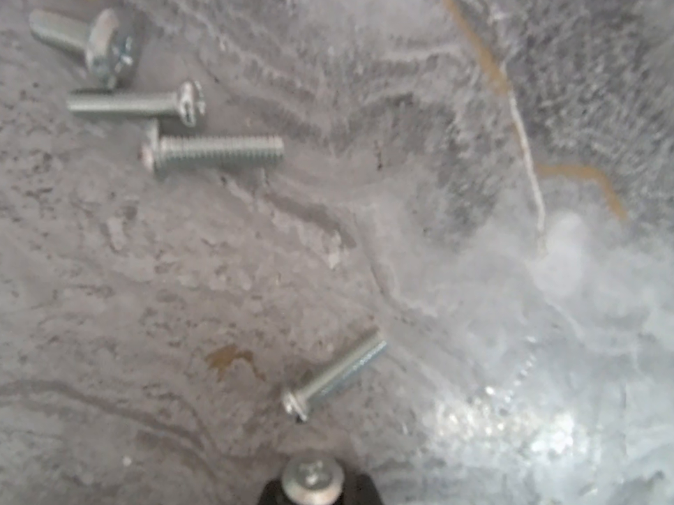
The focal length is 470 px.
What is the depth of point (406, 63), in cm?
8.1
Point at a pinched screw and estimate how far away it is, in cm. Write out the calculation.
Pixel: (100, 104)
Opposite edges: (67, 104), (204, 104)
Size in the image = 204 - 67 = 137 px
Physical size ~ 2.3 cm
Distance = focal length * physical size / size in the image = 470 * 2.3 / 137 = 7.9 cm
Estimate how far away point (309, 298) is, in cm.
8.8
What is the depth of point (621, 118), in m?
0.083
